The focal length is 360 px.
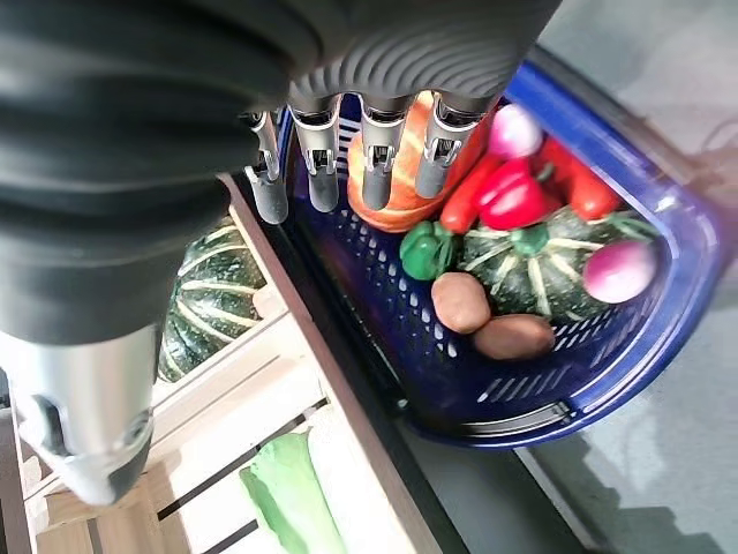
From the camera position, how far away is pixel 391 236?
1.940ft

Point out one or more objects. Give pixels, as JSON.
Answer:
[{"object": "large striped green squash", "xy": [202, 300]}]

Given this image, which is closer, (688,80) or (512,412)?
(512,412)

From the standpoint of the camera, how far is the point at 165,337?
0.46m

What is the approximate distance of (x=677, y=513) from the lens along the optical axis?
0.60m

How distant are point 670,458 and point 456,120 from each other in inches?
29.30

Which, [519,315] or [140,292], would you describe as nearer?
[140,292]

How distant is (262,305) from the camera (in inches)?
17.14

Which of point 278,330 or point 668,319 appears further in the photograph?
point 278,330

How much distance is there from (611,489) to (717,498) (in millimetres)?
147

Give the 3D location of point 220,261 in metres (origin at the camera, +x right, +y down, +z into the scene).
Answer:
(-0.168, -0.042, 0.471)

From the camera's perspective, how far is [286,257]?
0.47 meters

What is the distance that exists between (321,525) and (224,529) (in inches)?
7.29

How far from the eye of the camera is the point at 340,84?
0.09m

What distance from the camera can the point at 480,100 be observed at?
0.11 m

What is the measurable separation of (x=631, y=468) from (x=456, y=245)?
51.0cm

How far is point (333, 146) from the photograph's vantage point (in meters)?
0.15

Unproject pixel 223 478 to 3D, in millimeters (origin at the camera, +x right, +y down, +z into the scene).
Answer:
(-185, 267, 533)
